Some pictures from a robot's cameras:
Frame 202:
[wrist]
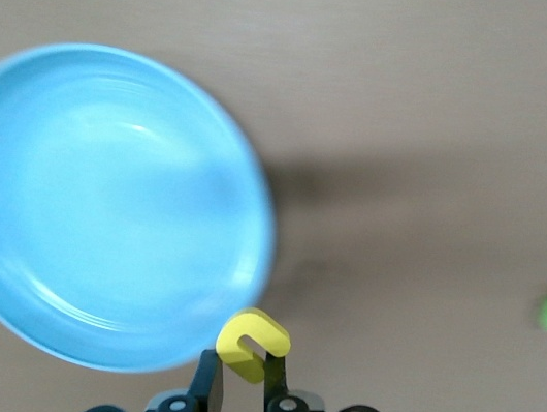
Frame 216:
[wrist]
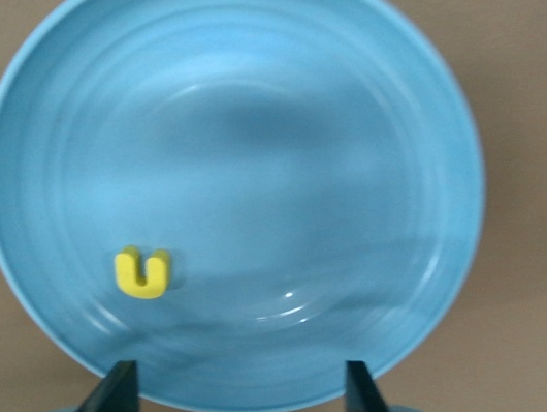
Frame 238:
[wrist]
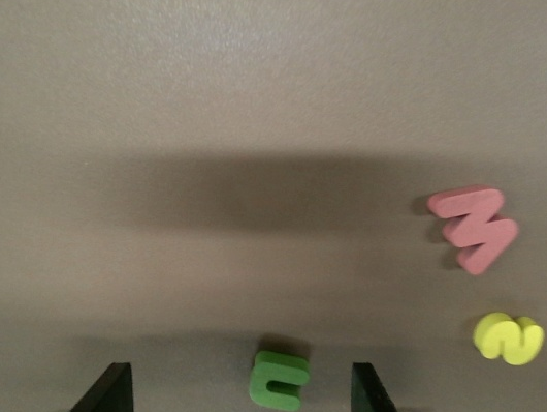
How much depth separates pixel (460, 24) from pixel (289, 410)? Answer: 32 millimeters
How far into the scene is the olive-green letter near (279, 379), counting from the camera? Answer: 168 millimeters
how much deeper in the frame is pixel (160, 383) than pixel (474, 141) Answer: 25 millimeters
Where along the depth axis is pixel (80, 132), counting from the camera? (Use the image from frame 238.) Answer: 148 millimeters
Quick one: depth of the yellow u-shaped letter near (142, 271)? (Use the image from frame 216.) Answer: 184 millimeters
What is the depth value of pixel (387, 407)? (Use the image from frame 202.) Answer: 281 millimeters
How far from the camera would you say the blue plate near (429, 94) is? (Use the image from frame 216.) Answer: 148 millimeters
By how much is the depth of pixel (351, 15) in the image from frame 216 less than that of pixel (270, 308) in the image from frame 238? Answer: 28 millimeters
